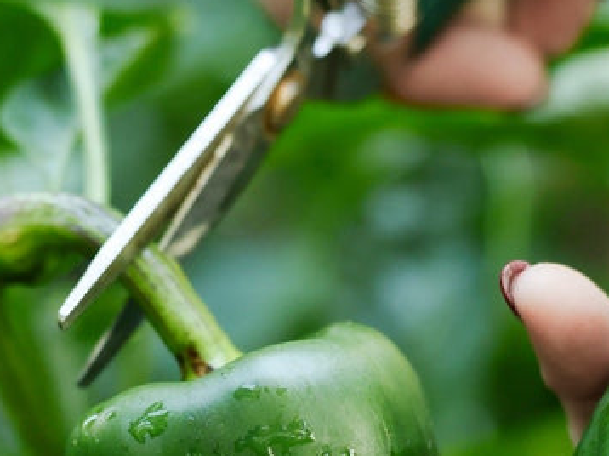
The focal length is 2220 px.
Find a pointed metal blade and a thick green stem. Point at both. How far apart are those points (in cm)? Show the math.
Pointed metal blade: at (186, 177), depth ≈ 37.4 cm
Thick green stem: at (77, 235), depth ≈ 36.2 cm
Gap across the image ≈ 2.0 cm
Depth gap = 37.4 − 36.2 = 1.2 cm
Straight-line distance = √(gap across the image² + depth gap²) = √(2.0² + 1.2²) = 2.3 cm
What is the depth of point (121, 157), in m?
0.566
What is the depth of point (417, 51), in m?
0.481
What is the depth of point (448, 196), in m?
0.577
